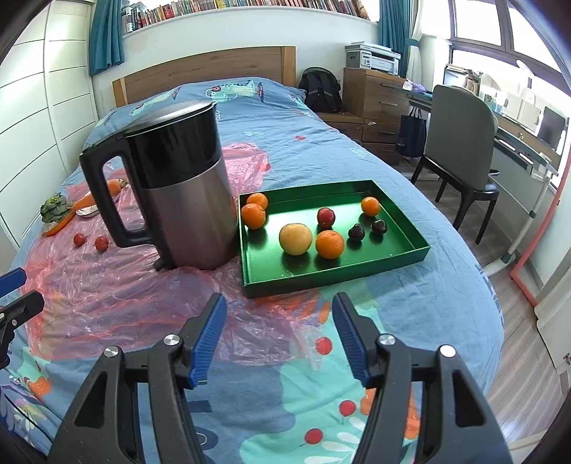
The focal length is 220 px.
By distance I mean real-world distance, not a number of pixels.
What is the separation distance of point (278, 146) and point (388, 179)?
0.38 m

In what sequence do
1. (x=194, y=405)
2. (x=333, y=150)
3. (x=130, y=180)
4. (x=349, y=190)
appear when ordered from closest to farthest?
(x=194, y=405) < (x=130, y=180) < (x=349, y=190) < (x=333, y=150)

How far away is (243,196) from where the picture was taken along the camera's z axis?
0.43 metres

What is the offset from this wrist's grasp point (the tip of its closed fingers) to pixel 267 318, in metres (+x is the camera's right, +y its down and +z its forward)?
(-0.014, 0.060, 0.127)

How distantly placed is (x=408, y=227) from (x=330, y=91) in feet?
5.24

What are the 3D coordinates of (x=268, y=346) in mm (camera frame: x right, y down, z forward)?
(-11, 123, 231)

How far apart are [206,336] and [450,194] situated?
207.9 cm

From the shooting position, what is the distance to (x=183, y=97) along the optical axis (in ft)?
3.31

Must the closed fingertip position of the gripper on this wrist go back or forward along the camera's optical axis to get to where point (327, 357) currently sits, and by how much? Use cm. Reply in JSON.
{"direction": "forward", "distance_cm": 9.4}

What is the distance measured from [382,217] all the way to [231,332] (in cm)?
34.4

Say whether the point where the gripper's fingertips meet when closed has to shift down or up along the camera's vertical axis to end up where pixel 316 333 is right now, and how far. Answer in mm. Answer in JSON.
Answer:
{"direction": "down", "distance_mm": 77}

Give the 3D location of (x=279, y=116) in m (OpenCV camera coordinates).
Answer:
(0.005, -0.671, 1.066)

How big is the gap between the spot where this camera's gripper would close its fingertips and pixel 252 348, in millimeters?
136

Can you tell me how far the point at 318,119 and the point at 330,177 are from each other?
0.83 metres

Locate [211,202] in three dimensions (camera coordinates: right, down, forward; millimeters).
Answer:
(-88, -49, 277)

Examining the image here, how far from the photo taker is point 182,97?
1012 millimetres

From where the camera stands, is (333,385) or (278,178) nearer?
(333,385)

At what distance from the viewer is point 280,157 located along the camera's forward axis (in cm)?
62.2

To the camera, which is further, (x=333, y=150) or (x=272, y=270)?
(x=333, y=150)

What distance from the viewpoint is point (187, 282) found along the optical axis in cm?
29.4

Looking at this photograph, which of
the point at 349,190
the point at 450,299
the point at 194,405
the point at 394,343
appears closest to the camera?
the point at 394,343

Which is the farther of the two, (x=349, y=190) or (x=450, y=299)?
(x=349, y=190)

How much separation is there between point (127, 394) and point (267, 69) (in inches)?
76.15

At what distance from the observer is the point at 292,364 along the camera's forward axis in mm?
216

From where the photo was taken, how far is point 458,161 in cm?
73.4

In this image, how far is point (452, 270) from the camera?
28.4 centimetres

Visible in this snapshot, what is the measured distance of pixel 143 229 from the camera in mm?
271
